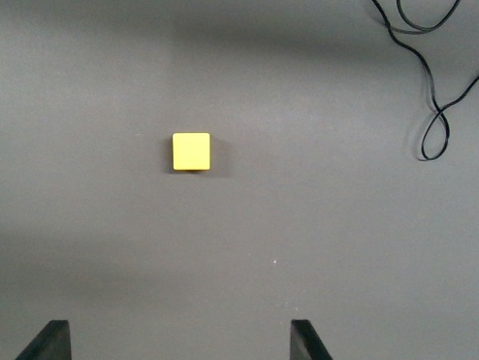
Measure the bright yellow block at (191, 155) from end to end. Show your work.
Actual size ≈ 5.1 cm
Edge pixels: (191, 133), (191, 170)
Apparent size = 170 - 133 = 37 px
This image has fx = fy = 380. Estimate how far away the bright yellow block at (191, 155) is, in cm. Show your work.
Depth = focal length · actual size / apparent size = 380 · 5.1 / 37 = 52.4 cm
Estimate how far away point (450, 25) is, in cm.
53.6
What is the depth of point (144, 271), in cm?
59.4
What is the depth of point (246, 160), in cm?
56.7
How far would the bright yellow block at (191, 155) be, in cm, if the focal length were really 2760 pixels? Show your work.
Depth = focal length · actual size / apparent size = 2760 · 5.1 / 37 = 380.4 cm
